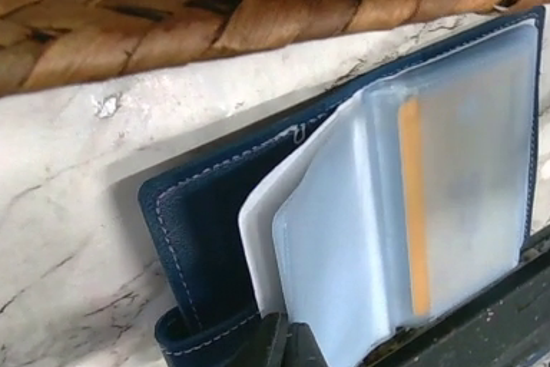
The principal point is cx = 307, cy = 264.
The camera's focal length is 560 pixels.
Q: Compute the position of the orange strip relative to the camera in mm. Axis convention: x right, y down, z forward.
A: (31, -45, 167)
